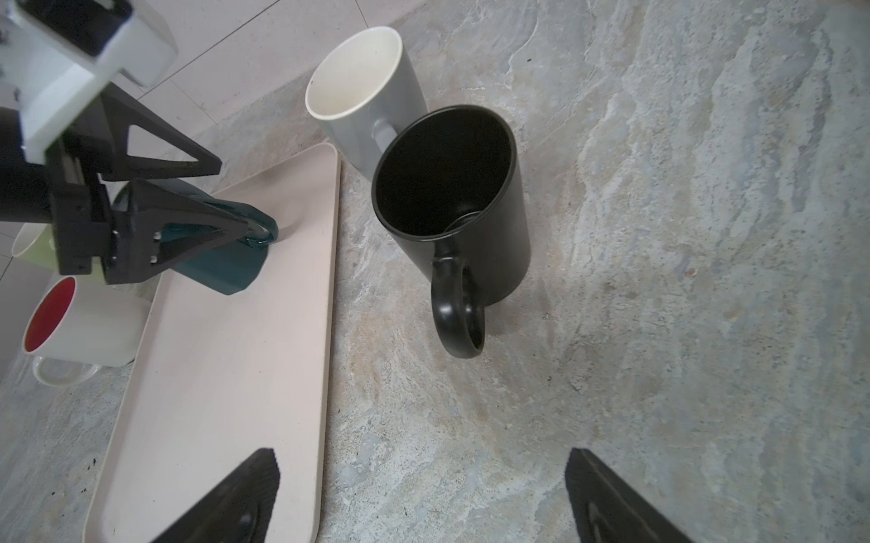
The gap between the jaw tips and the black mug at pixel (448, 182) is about 0.175 m.
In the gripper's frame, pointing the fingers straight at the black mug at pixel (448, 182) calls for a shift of 0.018 m to the right and 0.053 m up.
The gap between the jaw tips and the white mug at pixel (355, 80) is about 0.269 m.
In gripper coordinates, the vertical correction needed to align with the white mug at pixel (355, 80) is 0.119 m up.
